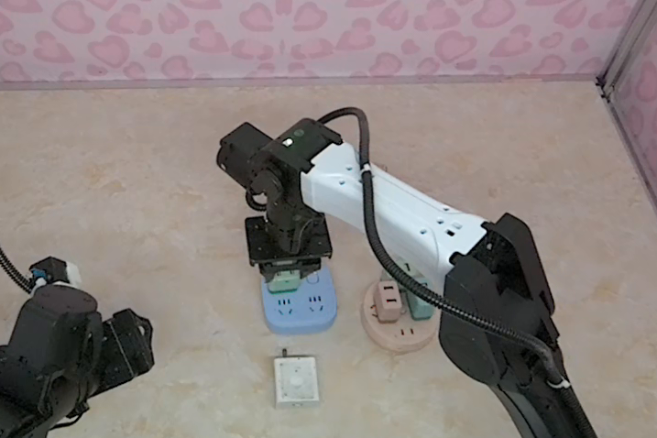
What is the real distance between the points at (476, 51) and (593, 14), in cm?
19.6
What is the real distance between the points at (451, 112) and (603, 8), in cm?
30.3
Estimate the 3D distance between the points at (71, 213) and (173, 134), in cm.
21.5
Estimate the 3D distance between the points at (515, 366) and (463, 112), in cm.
66.9
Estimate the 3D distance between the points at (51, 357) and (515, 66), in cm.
98.6
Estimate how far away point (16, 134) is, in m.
1.179
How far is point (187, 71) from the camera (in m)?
1.253
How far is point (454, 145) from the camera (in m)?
1.140
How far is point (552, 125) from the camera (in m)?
1.187
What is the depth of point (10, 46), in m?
1.206
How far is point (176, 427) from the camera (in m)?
0.855
